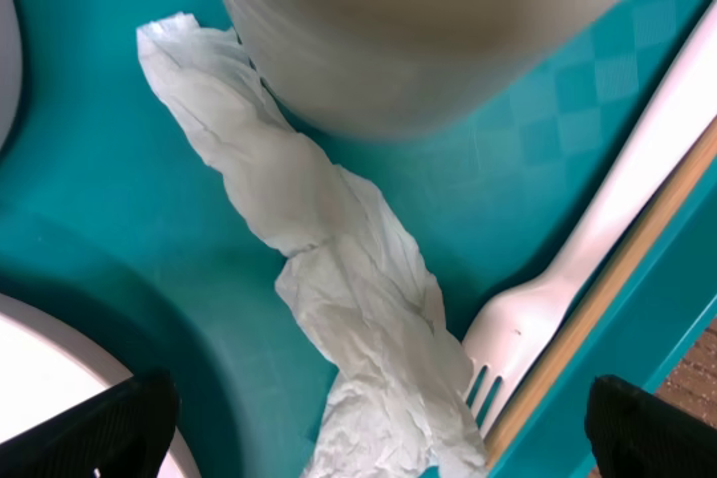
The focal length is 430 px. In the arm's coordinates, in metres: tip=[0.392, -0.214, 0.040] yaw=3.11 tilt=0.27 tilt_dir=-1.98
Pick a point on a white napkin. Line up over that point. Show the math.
White napkin: pixel (357, 287)
Spot straight below the gripper: (374, 362)
Offset right in the picture ≈ -0.004 m
Offset up in the picture ≈ 0.018 m
Picture right, in the arm's axes = (cos(yaw), sin(yaw)) = (cos(3.11), sin(3.11)) = (-1.000, 0.032)
Picture up, in the arm's axes = (-sin(yaw), cos(yaw)) = (-0.032, -1.000)
Move = offset right * picture right + offset up * picture up = -0.004 * (-1.000, 0.032) + 0.018 * (-0.032, -1.000) = (0.003, -0.018) m
Target = tip + move = (0.392, -0.214) + (0.003, -0.018) = (0.395, -0.232) m
Length of the move = sqrt(0.003^2 + (-0.018)^2) = 0.018 m
Lined up before moving (within 0.02 m)? 0.018 < 0.02, so yes
